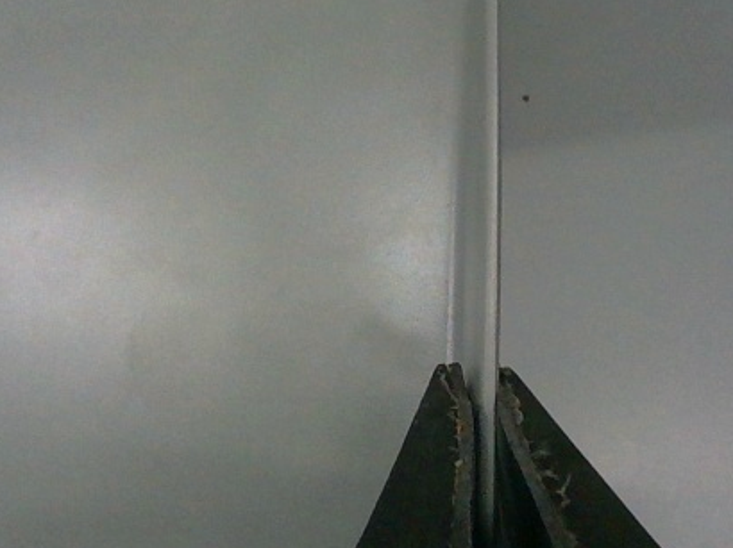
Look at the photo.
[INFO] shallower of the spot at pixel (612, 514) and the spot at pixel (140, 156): The spot at pixel (612, 514)
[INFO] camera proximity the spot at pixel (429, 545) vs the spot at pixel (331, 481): The spot at pixel (429, 545)
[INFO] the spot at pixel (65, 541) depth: 121 millimeters
